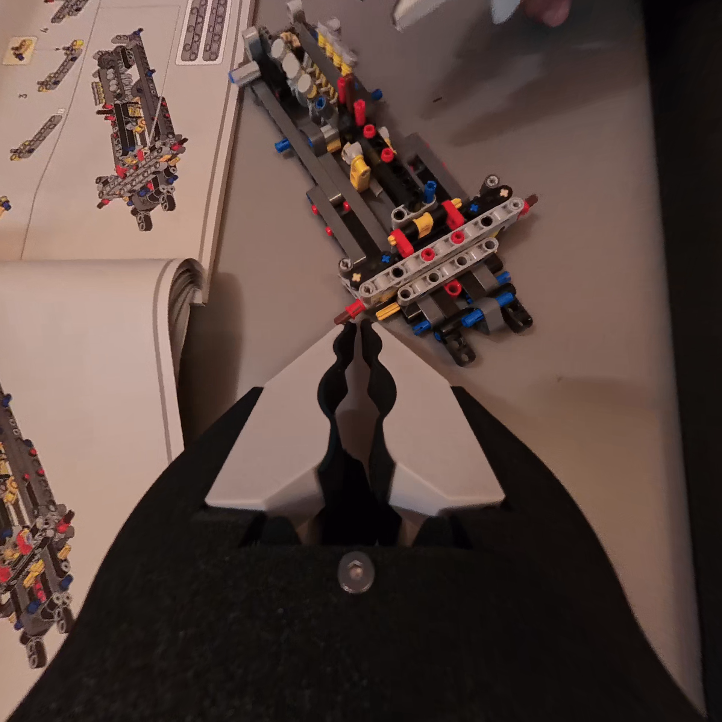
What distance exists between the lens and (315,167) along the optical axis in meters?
0.170

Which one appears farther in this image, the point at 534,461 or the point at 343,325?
the point at 343,325

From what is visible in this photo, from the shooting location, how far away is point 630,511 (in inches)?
5.33

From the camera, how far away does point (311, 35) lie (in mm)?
158

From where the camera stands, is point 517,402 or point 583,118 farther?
point 583,118

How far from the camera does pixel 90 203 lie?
177 mm

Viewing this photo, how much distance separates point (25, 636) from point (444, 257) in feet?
0.824

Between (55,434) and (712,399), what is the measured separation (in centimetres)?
29.6

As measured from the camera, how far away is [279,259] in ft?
0.556

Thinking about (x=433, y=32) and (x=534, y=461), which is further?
(x=433, y=32)

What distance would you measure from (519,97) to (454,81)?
0.041m

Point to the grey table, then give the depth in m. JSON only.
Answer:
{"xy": [566, 430], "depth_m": 0.144}

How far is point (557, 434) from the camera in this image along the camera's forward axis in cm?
14.4

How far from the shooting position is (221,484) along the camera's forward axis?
67 mm

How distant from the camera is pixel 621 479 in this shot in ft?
0.454

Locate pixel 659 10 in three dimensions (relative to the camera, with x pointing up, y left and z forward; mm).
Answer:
(211, -180, 183)

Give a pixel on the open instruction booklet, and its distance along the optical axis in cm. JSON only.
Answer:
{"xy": [97, 156], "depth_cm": 18.5}

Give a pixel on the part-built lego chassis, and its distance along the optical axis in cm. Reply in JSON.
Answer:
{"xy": [390, 187], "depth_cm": 14.8}

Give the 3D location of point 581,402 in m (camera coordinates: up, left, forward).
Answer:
(-0.020, -0.106, 0.146)

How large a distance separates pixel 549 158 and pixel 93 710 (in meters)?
0.254
